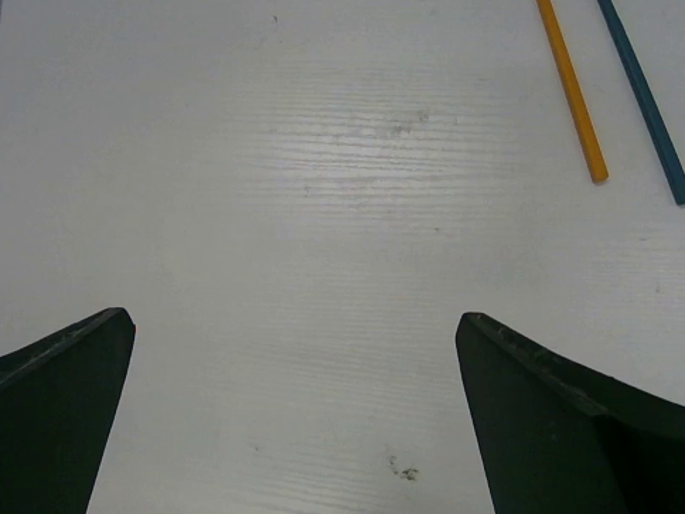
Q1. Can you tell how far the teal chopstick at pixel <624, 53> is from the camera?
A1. about 291 mm

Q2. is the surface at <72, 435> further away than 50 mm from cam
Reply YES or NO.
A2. YES

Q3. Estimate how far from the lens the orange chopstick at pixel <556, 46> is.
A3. about 297 mm

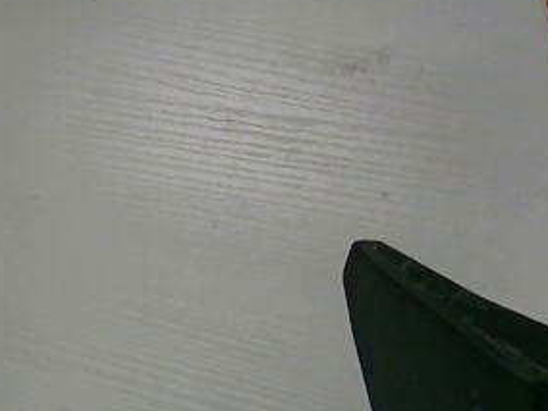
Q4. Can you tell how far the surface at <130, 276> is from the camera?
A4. about 331 mm

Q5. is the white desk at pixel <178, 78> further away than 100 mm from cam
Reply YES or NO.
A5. YES

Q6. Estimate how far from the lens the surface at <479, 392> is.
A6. about 96 mm

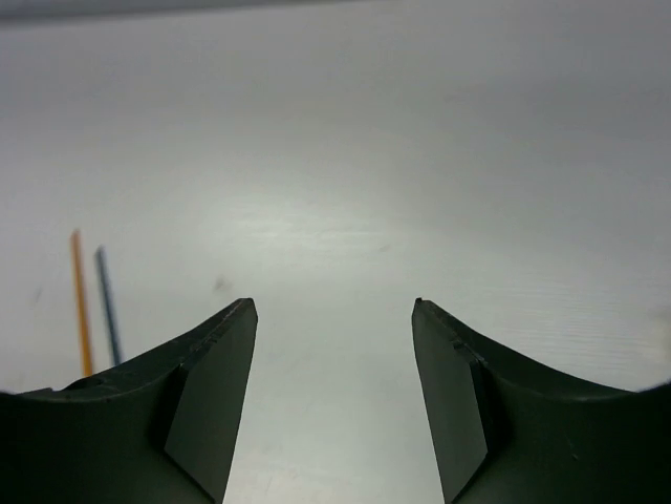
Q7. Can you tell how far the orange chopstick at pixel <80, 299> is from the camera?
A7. about 379 mm

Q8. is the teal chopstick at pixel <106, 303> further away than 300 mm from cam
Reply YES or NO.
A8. YES

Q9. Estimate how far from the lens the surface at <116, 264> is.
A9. about 374 mm

